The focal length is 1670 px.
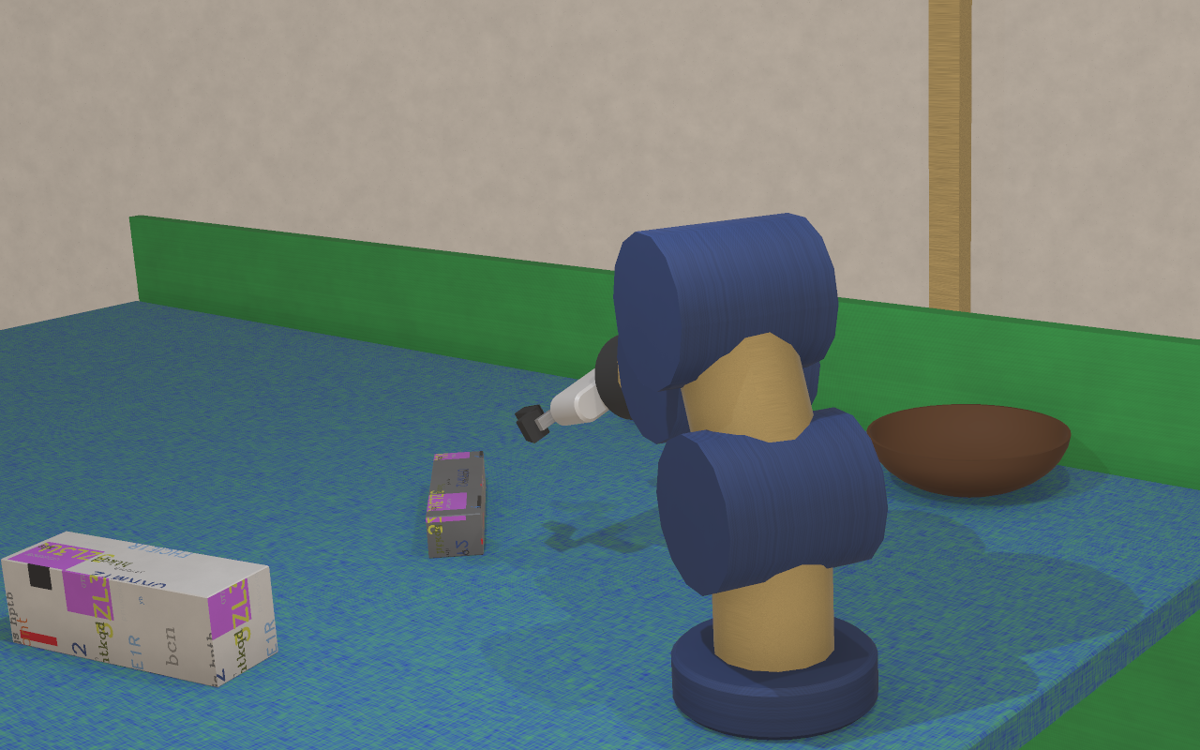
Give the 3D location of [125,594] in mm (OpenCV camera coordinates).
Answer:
(-336, 155, 1178)

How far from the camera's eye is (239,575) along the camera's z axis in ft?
3.859

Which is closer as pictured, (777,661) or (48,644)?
(777,661)

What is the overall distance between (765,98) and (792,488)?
288.5cm

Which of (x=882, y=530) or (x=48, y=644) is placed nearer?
(x=882, y=530)

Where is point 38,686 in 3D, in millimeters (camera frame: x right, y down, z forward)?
(-395, 219, 1173)

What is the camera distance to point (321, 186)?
4.100 meters

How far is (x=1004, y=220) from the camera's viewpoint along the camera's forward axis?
375.0 centimetres

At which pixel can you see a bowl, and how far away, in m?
(968,442), 1.557 m

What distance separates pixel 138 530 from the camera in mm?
1490

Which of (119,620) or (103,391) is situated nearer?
(119,620)

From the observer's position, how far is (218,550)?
1.427 meters

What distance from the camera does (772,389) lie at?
3.407ft

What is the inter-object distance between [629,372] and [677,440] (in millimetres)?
169

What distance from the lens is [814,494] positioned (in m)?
1.020

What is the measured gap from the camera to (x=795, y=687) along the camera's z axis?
1029mm

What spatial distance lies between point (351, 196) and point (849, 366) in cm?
259.2

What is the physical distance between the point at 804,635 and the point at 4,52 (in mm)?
3680
